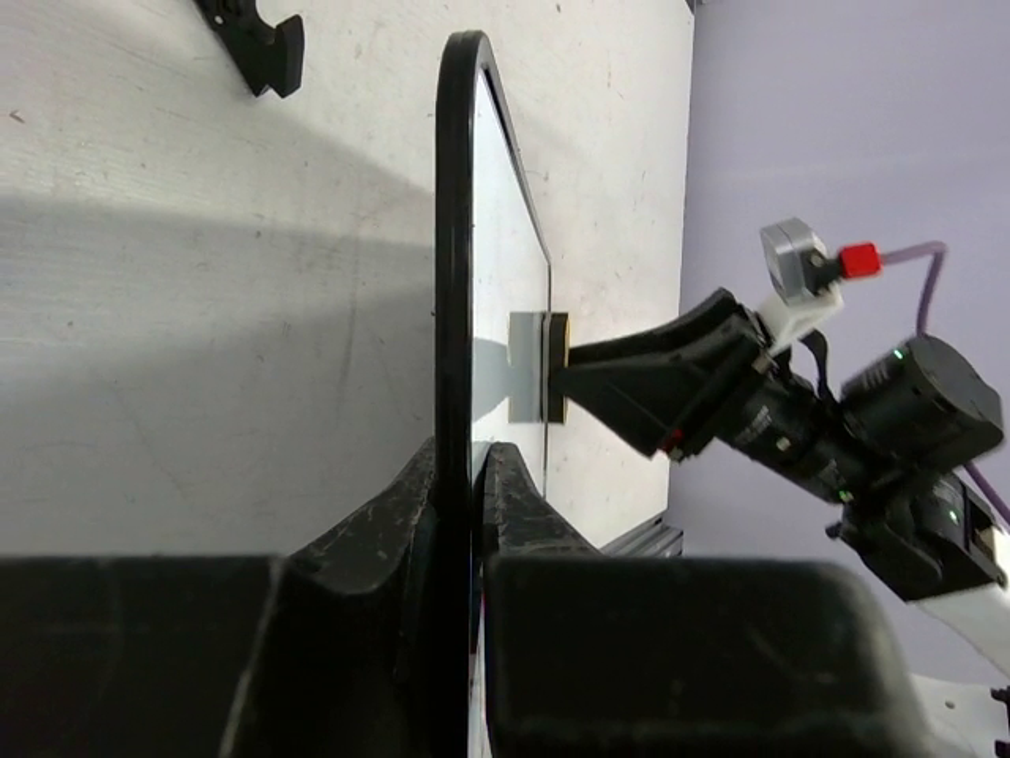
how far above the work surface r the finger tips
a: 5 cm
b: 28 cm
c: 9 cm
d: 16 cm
d
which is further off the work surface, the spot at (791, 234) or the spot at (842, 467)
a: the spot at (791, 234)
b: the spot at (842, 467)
b
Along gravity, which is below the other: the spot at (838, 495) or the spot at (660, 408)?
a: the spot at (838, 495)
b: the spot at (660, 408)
b
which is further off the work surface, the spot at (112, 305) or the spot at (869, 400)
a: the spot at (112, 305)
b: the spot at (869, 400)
b
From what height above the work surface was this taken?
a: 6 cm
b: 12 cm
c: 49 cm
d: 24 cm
d
